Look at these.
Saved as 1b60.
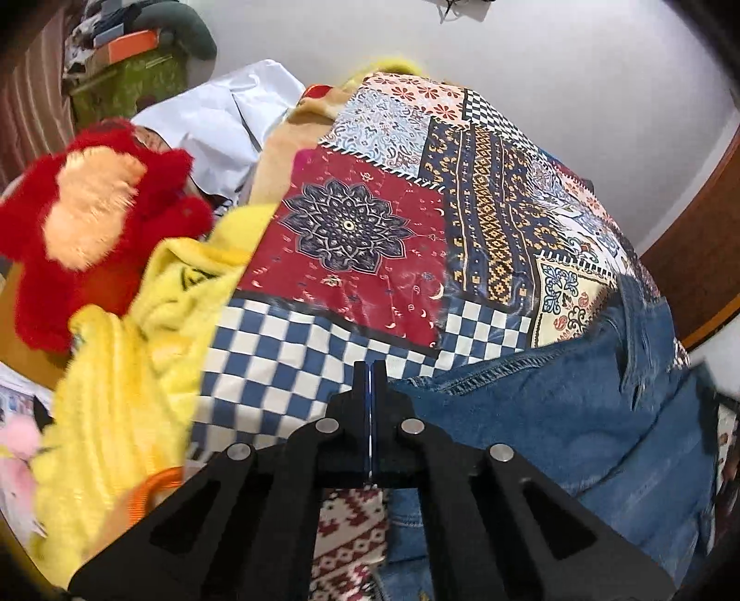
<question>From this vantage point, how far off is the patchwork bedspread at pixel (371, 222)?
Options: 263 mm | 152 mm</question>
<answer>263 mm</answer>
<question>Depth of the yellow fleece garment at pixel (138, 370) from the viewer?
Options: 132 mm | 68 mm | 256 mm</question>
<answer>132 mm</answer>
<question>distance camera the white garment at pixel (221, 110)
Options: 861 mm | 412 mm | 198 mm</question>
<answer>412 mm</answer>
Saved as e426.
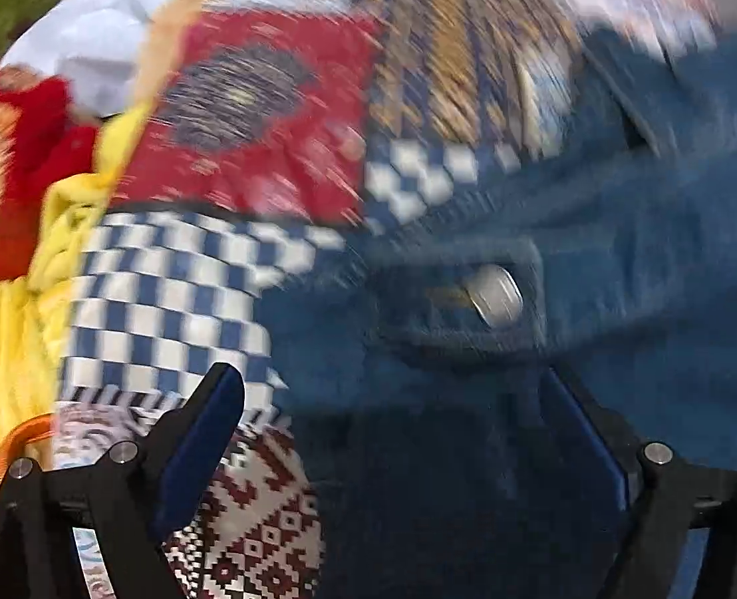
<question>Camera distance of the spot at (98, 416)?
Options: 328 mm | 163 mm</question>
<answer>163 mm</answer>
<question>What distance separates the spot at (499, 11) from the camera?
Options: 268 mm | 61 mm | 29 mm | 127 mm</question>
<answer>268 mm</answer>
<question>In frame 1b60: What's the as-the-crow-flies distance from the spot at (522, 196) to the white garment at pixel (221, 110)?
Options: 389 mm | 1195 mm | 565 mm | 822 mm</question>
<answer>565 mm</answer>
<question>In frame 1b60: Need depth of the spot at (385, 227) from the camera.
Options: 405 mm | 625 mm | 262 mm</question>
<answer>262 mm</answer>
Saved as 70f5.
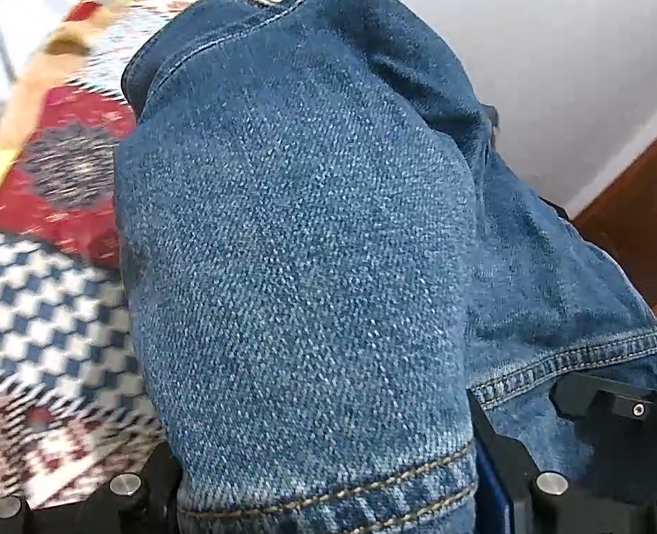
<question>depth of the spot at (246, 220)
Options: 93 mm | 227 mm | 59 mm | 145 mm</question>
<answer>93 mm</answer>
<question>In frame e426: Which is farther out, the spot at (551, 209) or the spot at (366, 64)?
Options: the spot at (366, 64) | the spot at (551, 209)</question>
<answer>the spot at (366, 64)</answer>
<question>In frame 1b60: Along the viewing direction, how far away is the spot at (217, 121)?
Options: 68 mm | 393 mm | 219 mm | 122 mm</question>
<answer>393 mm</answer>
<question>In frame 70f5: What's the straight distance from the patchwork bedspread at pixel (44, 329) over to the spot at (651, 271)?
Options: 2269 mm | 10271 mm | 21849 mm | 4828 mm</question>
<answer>2269 mm</answer>
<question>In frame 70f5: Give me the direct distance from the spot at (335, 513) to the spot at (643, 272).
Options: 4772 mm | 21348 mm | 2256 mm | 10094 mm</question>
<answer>2256 mm</answer>
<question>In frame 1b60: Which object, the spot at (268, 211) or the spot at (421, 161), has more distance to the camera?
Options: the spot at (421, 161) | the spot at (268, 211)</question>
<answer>the spot at (421, 161)</answer>
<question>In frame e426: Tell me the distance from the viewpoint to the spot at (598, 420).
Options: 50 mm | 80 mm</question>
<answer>80 mm</answer>
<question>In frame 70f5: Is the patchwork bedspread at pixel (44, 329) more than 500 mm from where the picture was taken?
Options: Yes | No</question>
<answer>No</answer>
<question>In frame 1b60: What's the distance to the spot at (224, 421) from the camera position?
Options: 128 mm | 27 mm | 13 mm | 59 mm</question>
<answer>128 mm</answer>
